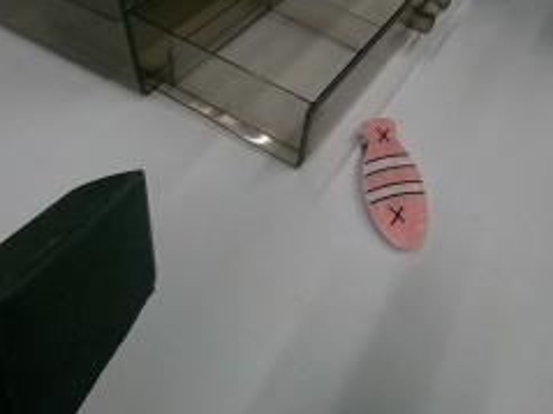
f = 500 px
How far into the scene is the pink fish-shaped clip, counting from the camera?
Options: 0.103 meters | 0.183 meters
=> 0.183 meters
Can you estimate how wide the pink fish-shaped clip actually is?
Options: 0.023 meters | 0.046 meters
=> 0.023 meters
